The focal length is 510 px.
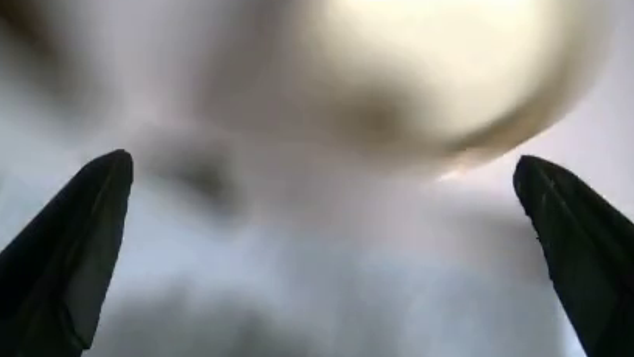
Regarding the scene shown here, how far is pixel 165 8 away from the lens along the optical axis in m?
0.32

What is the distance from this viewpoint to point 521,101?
275mm

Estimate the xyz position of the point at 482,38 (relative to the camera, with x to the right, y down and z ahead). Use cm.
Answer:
(9.0, -7.7, 28.2)

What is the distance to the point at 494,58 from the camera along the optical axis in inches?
11.02

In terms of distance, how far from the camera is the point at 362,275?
66.3 cm

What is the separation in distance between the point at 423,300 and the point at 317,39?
1.437 ft

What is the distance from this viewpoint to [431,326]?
25.19 inches

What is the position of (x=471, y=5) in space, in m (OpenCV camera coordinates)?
(0.085, -0.095, 0.284)

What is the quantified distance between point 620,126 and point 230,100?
0.21 meters

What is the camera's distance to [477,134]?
0.28 meters

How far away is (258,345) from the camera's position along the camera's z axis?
662 millimetres

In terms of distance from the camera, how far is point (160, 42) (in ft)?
1.05

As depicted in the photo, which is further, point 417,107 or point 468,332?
point 468,332

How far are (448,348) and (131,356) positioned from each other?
420 millimetres

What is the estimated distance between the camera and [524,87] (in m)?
0.28

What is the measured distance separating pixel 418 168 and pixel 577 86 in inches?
3.59

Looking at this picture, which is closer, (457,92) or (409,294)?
(457,92)

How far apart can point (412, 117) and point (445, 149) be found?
25 mm

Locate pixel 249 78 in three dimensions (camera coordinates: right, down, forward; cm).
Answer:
(-4.2, -6.1, 30.9)

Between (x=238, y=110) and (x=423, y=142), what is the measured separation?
11.1cm

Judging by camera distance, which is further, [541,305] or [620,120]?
[541,305]
